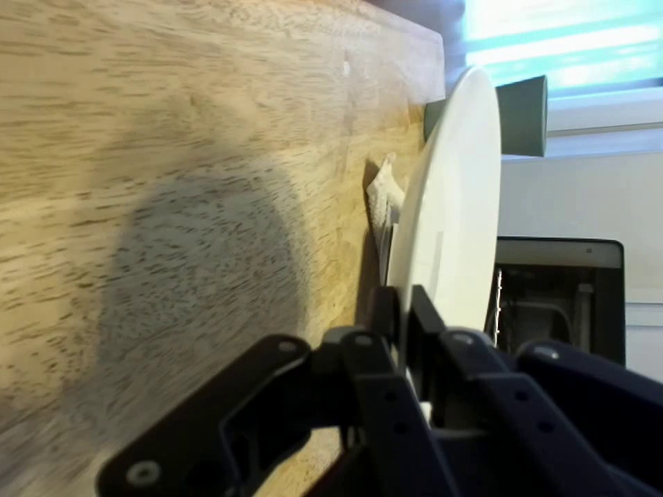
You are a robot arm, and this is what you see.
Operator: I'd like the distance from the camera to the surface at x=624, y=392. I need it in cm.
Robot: It's 10.8 centimeters away.
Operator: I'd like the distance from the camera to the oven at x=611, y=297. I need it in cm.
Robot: It's 53.7 centimeters away.
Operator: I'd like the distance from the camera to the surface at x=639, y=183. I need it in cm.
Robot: It's 143.1 centimeters away.
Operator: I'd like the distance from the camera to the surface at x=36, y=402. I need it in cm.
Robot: It's 15.7 centimeters away.
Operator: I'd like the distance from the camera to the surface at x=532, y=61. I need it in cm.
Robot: It's 206.9 centimeters away.
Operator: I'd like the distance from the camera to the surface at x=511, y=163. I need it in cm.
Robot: It's 153.1 centimeters away.
